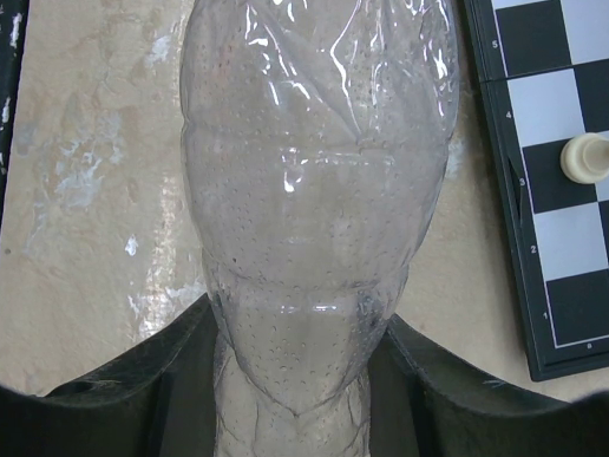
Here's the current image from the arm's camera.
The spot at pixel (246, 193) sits 8.1 cm from the camera.
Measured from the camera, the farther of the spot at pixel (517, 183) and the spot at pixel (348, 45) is the spot at pixel (517, 183).
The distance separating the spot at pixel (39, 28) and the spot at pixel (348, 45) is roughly 24.1 cm.
